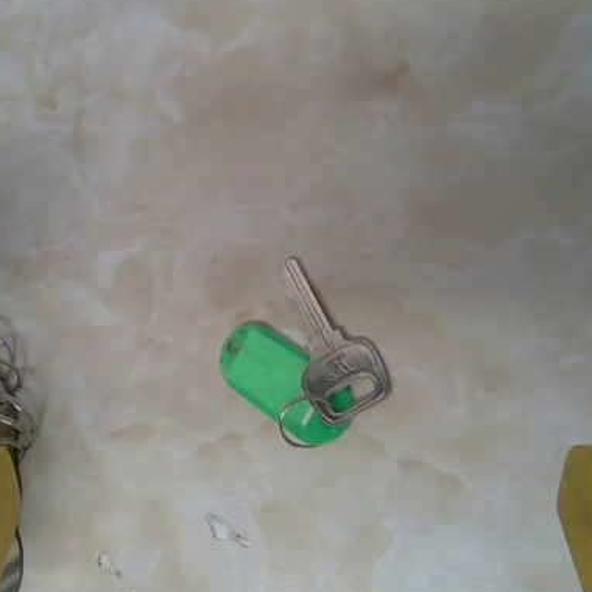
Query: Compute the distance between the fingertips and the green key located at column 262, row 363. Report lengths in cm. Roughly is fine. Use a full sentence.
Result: From the fingertips, the distance to the green key located at column 262, row 363 comes to 10 cm.
